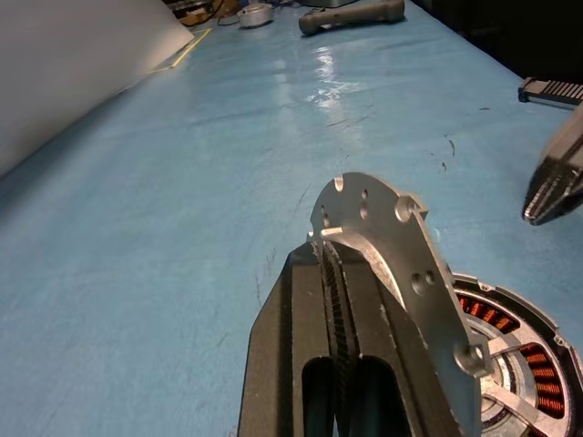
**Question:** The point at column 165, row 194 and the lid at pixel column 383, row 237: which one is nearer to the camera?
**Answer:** The lid at pixel column 383, row 237 is the nearer one.

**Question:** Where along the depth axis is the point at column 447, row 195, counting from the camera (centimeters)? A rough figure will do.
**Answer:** 27 centimeters.

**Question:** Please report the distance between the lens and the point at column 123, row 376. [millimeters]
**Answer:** Somewhere near 202 millimeters.

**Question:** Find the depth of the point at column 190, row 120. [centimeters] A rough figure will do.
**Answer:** Somewhere near 47 centimeters.

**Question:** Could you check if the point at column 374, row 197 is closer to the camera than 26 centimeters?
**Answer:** Yes.

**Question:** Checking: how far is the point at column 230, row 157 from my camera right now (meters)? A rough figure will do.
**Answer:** Around 0.37 meters.

